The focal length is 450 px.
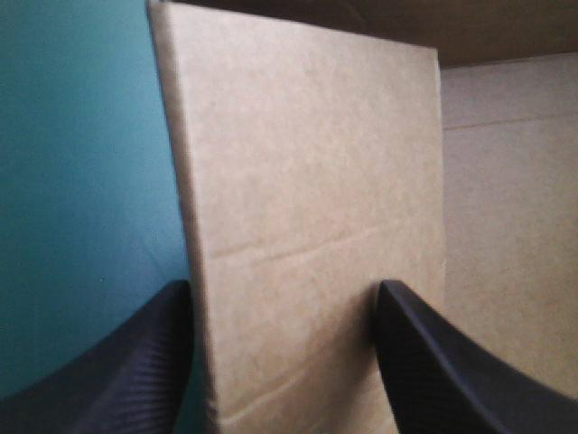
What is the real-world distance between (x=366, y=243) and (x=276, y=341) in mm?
41

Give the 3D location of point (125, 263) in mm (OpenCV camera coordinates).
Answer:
(-115, 50, 324)

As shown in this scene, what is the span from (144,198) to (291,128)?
273mm

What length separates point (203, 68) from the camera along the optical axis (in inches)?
2.96

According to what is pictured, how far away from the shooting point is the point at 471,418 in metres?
0.065

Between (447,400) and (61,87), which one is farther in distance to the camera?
(61,87)

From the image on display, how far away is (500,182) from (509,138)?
21 millimetres

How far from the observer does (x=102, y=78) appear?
1.219 ft

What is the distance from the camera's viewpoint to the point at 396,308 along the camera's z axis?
102 millimetres

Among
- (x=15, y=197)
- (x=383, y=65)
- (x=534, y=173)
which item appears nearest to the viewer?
(x=383, y=65)

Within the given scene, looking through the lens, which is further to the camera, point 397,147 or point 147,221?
point 147,221

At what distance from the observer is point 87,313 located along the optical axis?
0.307 metres

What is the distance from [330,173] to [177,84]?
46mm

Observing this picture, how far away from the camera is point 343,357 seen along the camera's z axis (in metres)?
0.115

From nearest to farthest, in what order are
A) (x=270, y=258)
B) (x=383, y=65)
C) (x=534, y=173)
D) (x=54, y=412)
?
(x=54, y=412), (x=270, y=258), (x=383, y=65), (x=534, y=173)

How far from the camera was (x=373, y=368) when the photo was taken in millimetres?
128

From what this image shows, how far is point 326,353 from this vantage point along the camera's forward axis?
10.9cm

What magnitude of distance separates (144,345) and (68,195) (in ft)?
0.927

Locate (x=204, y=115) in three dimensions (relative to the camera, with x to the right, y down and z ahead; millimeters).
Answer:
(-14, -14, 76)

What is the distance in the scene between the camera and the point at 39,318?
299mm

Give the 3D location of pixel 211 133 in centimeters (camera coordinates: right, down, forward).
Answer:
(-1.3, -1.1, 7.7)

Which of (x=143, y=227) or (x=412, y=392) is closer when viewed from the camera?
(x=412, y=392)

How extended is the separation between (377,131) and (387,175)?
14 mm
